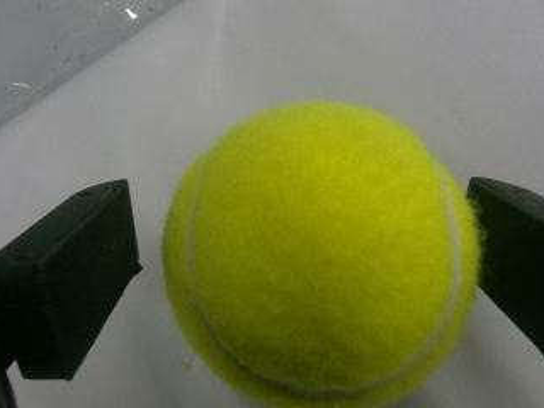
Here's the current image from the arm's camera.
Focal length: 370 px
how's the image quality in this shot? it's a bit soft and grainy, but clear enough to make things out.
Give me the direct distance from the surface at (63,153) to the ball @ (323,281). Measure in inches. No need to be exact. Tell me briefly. It comes to 5 in.
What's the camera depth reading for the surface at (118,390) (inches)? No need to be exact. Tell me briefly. The camera is 5 in from the surface at (118,390).
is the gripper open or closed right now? it's open
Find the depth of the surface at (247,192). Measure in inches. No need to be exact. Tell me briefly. It's about 3 in away.
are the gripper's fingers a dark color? yes, they're black
